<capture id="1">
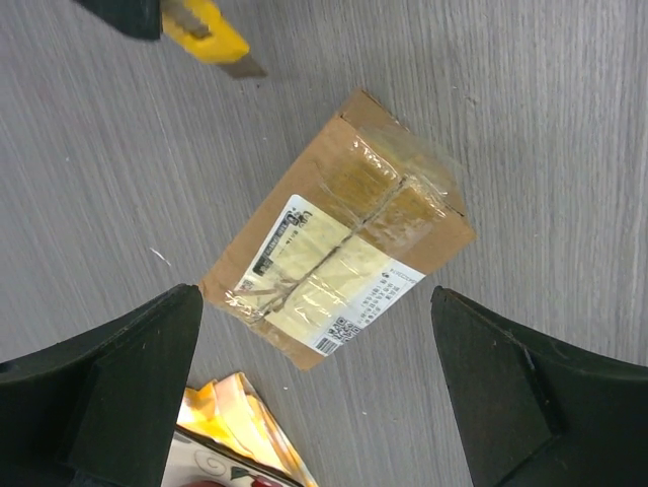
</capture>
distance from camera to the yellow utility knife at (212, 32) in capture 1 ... 0.161 metres
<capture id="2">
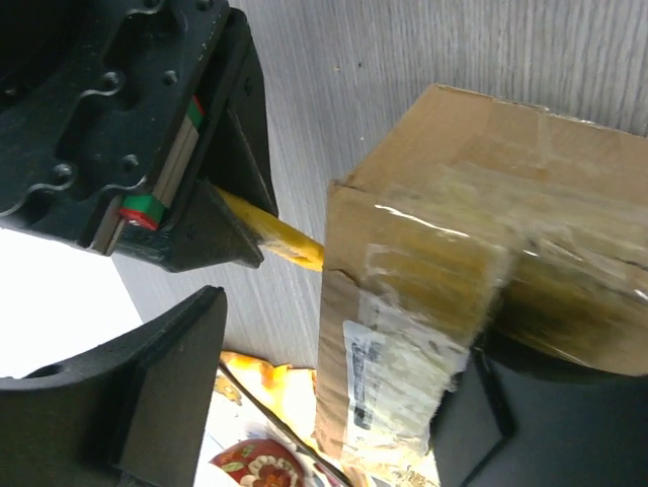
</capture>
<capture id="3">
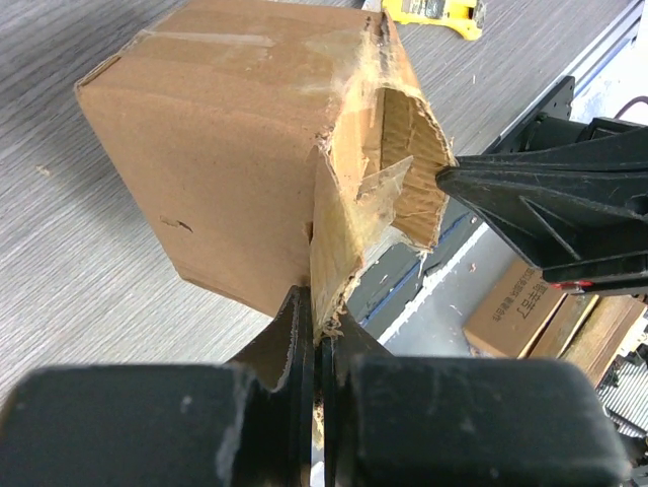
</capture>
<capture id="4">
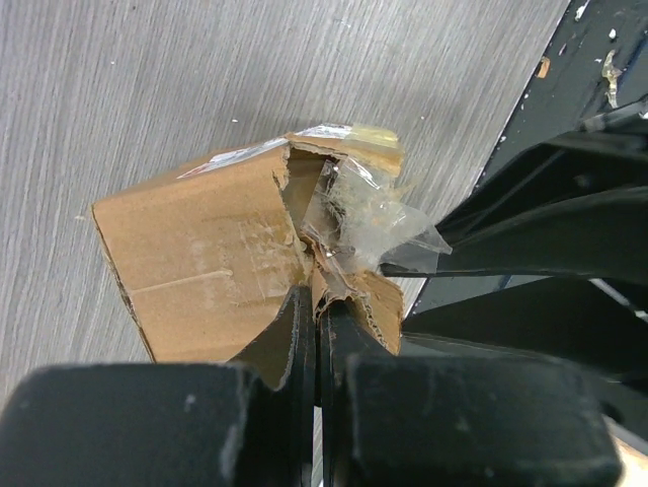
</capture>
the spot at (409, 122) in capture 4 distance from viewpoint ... 0.267 metres
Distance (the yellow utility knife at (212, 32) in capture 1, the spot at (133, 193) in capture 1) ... 0.202 metres
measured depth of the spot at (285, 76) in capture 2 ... 0.205 metres
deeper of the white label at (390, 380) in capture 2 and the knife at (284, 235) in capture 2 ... the knife
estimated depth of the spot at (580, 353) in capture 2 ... 0.086 metres
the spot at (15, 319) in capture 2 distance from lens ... 0.502 metres
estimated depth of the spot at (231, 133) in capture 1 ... 0.279 metres
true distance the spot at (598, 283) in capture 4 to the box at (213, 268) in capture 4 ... 0.146 metres
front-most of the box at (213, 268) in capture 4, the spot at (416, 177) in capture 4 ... the box at (213, 268) in capture 4
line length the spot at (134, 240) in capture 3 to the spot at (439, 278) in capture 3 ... 0.383 metres
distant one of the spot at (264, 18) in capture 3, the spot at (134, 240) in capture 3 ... the spot at (134, 240) in capture 3
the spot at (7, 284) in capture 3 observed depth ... 0.201 metres
